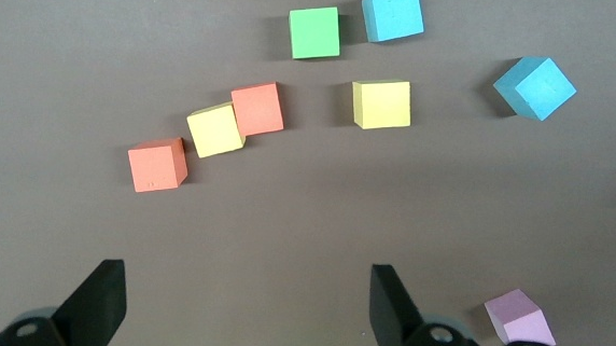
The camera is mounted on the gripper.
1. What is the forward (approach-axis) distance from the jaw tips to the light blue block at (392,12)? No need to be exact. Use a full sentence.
For the fingertips to be even with the light blue block at (392,12), the arm must advance 0.38 metres.
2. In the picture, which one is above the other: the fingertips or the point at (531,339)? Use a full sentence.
The fingertips appear above the point at (531,339) in the picture.
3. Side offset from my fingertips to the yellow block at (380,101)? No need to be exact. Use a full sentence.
Compared with the fingertips, the yellow block at (380,101) sits off to the side by 0.15 metres right.
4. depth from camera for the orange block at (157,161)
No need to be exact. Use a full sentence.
From the lens, the orange block at (157,161) is about 0.56 metres away.
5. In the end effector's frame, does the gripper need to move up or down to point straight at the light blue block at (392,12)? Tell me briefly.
It's up.
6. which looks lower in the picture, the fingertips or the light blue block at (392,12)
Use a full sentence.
In the picture, the fingertips appear lower than the light blue block at (392,12).
